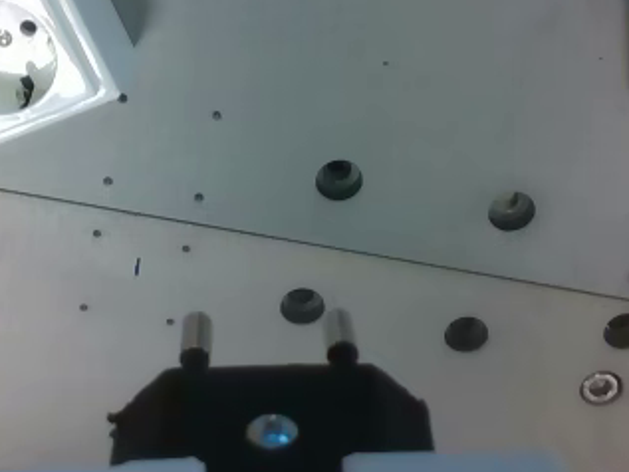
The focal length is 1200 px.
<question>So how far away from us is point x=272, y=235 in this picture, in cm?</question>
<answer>Its depth is about 48.0 centimetres.</answer>
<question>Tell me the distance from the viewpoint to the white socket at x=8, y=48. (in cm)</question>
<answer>39.9 centimetres.</answer>
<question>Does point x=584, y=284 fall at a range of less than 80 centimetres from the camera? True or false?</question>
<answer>true</answer>
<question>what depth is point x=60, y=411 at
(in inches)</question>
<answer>About 20.4 inches from the camera.</answer>
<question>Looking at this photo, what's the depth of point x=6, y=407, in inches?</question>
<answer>20.3 inches from the camera.</answer>
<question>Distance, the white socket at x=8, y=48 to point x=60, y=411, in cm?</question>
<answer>Around 18.2 centimetres, point to point.</answer>
